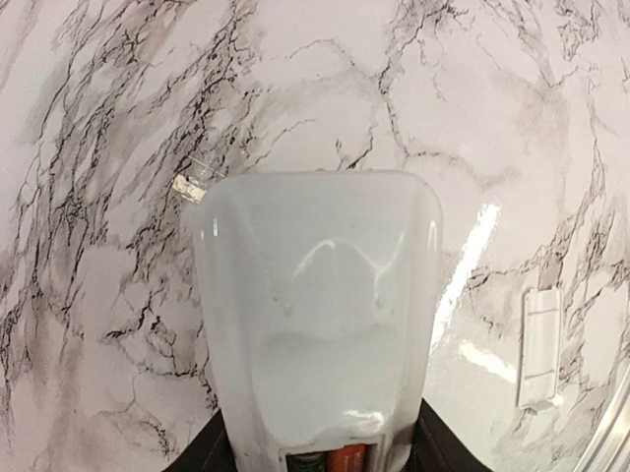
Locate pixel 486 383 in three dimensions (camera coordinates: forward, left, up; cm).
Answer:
(12.4, -7.2, -6.1)

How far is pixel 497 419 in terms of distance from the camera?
0.123m

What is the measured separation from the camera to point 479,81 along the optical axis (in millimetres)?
133

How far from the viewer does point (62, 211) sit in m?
0.122

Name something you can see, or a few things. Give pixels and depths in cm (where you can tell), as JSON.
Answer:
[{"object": "white remote control", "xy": [315, 315], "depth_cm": 5.6}, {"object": "batteries", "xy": [340, 458], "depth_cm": 6.3}, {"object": "small clear scrap", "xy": [192, 185]}]

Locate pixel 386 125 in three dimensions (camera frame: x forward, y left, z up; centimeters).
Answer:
(12.9, -2.7, 4.8)

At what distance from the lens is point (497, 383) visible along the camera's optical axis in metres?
0.124

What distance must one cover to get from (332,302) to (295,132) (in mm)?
91

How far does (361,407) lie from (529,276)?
110 millimetres

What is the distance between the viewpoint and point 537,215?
130 millimetres

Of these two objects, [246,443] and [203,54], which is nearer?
[246,443]

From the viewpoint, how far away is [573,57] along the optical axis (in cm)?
13.8

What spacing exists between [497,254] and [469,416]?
0.072m

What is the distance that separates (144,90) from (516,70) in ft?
0.599

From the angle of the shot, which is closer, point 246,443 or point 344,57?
point 246,443

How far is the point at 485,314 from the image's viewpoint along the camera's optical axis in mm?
126

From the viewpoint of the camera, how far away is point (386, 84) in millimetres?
131

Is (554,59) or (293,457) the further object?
(554,59)
